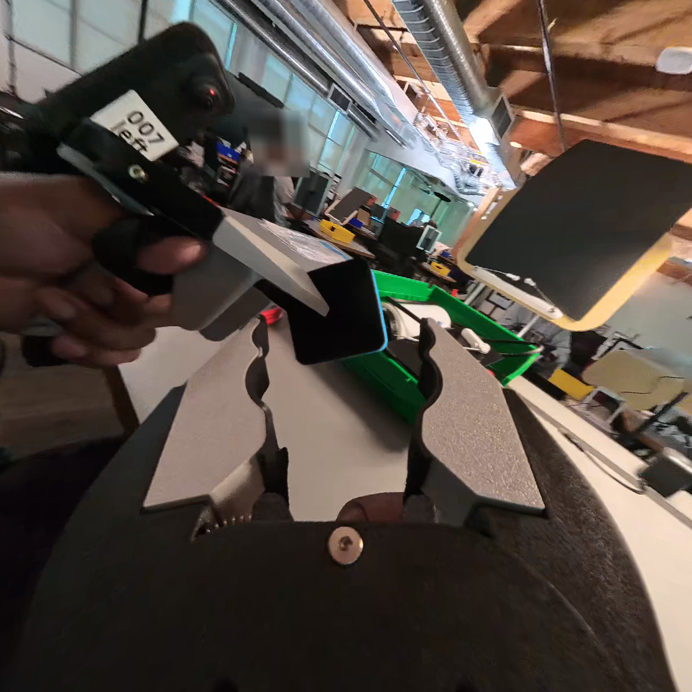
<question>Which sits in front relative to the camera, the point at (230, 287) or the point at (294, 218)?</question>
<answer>the point at (230, 287)</answer>
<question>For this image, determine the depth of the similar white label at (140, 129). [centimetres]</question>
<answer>around 17.1 cm</answer>
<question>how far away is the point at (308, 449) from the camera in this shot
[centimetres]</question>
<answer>around 21.9 cm</answer>
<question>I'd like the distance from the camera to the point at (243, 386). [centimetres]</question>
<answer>around 9.0 cm</answer>
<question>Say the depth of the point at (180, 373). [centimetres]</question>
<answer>around 22.5 cm</answer>
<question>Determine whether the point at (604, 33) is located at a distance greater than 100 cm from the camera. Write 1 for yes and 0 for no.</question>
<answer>1</answer>
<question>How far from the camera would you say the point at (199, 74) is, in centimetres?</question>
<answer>around 16.7 cm</answer>
